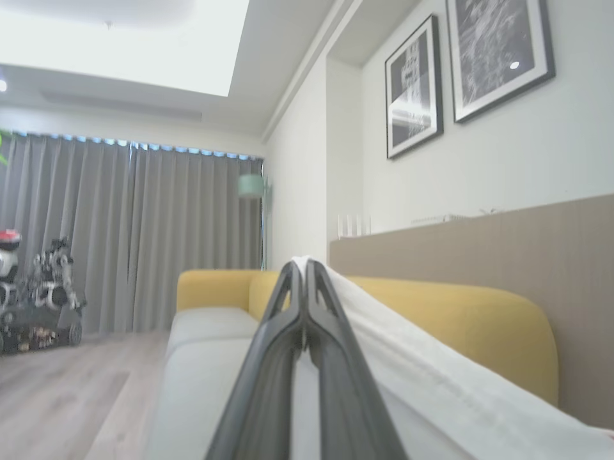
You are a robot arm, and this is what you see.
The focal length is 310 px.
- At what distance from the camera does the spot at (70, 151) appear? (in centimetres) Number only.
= 327.5
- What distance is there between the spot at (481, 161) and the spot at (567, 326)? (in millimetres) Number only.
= 782
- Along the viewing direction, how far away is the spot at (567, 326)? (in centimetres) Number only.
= 72.1
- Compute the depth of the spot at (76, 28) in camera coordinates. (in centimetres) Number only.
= 222.0
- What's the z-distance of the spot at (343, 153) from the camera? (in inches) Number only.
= 84.8
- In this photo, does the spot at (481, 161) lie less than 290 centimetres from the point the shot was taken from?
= Yes.
